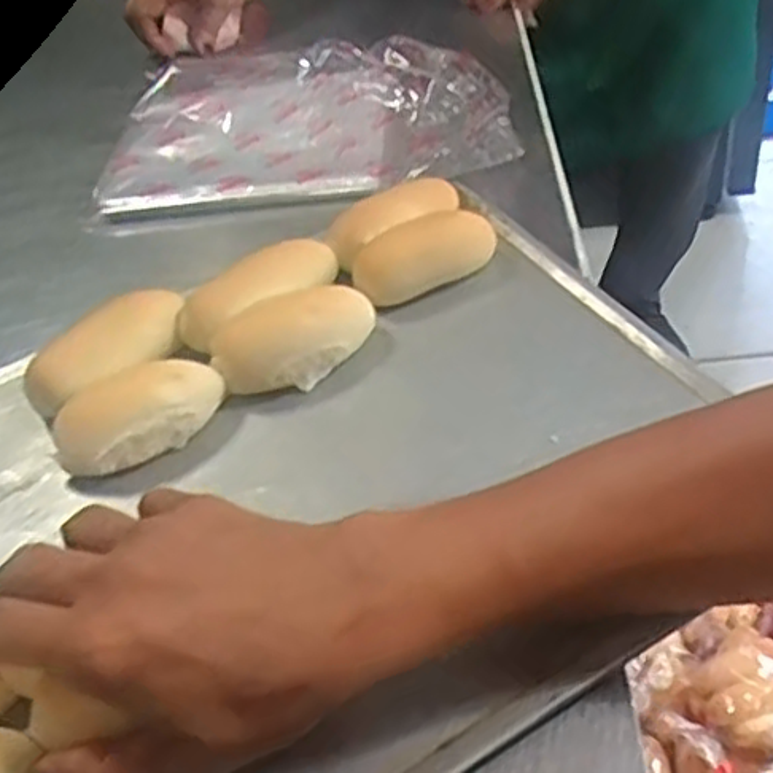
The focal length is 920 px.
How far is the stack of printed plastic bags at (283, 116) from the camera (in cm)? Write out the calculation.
Edges: (95, 188), (517, 132)
Actual size: about 30.1 cm
Apparent size = sqrt((517 - 95)^2 + (188 - 132)^2) = 426 px
Distance from the camera = focal length * actual size / apparent size = 920 * 30.1 / 426 = 65.0 cm
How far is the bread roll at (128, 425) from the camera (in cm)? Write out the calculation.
Edges: (55, 449), (223, 379)
Actual size: about 8.8 cm
Apparent size = sqrt((223 - 55)^2 + (449 - 379)^2) = 182 px
Distance from the camera = focal length * actual size / apparent size = 920 * 8.8 / 182 = 44.5 cm
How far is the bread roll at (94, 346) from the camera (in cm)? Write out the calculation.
Edges: (24, 388), (184, 299)
Actual size: about 9.5 cm
Apparent size = sqrt((184 - 24)^2 + (388 - 299)^2) = 183 px
Distance from the camera = focal length * actual size / apparent size = 920 * 9.5 / 183 = 47.8 cm
